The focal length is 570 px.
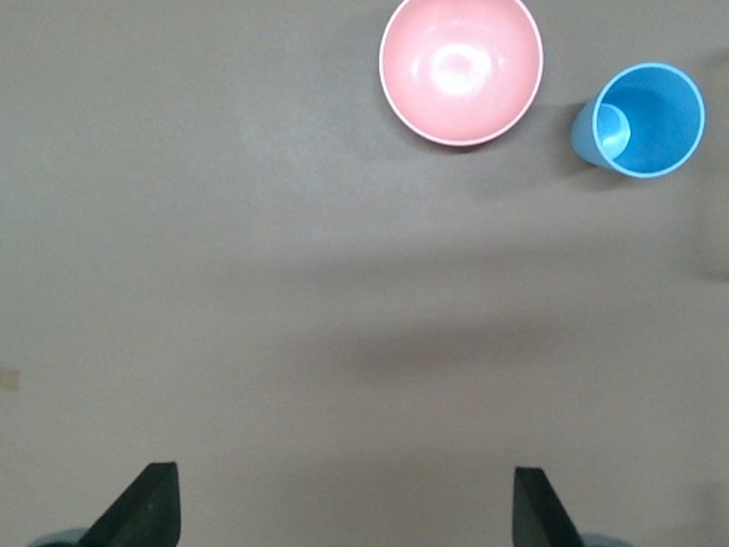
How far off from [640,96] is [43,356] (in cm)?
61.6

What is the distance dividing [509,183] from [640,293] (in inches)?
6.57

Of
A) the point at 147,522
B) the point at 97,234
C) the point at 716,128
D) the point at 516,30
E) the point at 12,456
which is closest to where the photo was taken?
the point at 147,522

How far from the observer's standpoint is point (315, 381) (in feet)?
1.877

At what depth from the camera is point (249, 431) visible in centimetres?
58.5

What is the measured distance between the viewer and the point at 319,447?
582 mm

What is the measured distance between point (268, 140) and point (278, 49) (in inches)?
3.28

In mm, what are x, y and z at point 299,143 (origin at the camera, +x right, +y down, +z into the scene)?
(-61, -122, 538)

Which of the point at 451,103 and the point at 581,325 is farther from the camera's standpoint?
the point at 581,325

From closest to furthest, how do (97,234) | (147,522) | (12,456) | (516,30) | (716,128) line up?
(147,522) → (516,30) → (716,128) → (97,234) → (12,456)

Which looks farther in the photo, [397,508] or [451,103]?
[397,508]

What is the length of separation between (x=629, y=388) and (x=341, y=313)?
295 millimetres

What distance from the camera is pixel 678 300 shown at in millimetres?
536

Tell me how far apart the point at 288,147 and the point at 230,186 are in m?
0.067

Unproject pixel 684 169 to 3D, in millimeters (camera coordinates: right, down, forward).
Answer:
(300, -97, 517)

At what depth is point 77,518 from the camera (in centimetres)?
61.3

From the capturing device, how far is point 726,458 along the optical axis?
55.6 cm

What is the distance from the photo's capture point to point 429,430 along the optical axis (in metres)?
0.572

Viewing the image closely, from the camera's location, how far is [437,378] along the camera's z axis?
56.3 cm

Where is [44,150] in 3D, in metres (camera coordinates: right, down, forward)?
(-0.307, -0.118, 0.555)

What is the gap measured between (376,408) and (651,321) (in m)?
0.283

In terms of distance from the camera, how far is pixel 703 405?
54.9 cm

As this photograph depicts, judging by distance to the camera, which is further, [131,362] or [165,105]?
[131,362]
